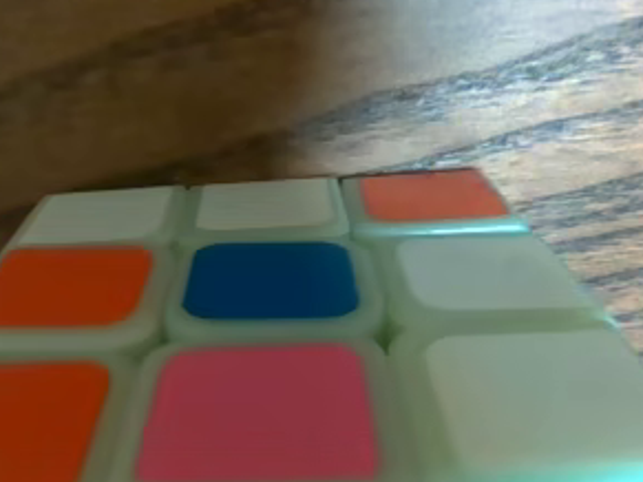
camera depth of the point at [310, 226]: 3.0 inches
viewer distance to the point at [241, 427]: 1.8 inches
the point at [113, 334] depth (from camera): 2.3 inches
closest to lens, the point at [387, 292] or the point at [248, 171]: the point at [387, 292]
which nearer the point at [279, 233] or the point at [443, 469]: the point at [443, 469]
